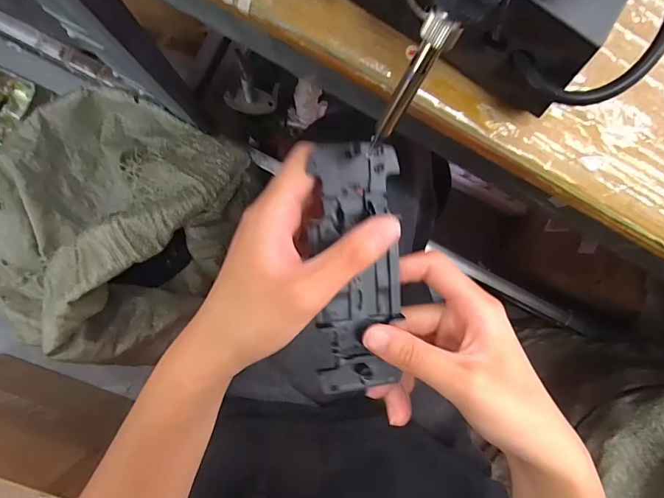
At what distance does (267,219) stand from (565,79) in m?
0.139

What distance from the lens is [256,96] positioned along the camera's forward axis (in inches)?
24.34

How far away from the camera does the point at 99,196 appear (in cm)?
70.4

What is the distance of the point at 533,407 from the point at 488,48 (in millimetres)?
165

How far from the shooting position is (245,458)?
318 mm

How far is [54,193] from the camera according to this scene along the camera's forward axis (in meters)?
0.683

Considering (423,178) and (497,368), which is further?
(423,178)

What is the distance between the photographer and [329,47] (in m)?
0.192

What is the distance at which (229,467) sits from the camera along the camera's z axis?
0.305 m

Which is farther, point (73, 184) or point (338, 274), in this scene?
point (73, 184)

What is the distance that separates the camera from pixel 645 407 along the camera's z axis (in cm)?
52.3

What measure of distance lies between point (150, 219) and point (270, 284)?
16.91 inches

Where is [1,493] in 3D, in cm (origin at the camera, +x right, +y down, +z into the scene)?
(-40.8, 30.4, 52.9)

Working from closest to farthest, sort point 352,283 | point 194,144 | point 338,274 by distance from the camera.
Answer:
point 338,274 → point 352,283 → point 194,144

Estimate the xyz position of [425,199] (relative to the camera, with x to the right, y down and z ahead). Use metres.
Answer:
(0.102, -0.053, 0.443)

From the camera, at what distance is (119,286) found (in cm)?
65.0

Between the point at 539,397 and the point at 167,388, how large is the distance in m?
0.184

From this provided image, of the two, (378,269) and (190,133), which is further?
(190,133)

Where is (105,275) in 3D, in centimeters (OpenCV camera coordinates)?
(-28.7, 3.5, 54.9)

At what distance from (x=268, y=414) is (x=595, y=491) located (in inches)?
9.90

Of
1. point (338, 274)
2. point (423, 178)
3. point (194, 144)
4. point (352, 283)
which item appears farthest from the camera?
point (194, 144)

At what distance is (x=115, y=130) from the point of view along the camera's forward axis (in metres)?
0.714

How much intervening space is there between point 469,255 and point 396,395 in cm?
86.9
